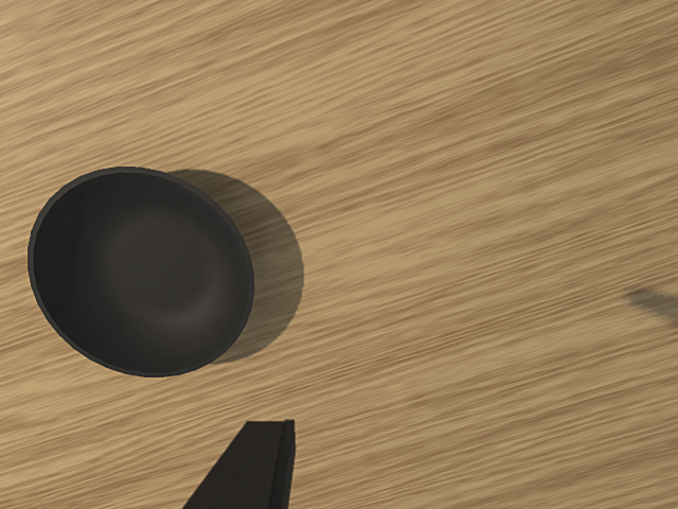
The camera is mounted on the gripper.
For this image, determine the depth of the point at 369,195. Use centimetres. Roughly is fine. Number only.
26
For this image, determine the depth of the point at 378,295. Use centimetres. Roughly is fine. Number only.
28
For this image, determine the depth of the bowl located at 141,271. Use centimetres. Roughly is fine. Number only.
27
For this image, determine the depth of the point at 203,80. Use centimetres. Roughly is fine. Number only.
25
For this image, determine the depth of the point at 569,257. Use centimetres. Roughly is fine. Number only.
28
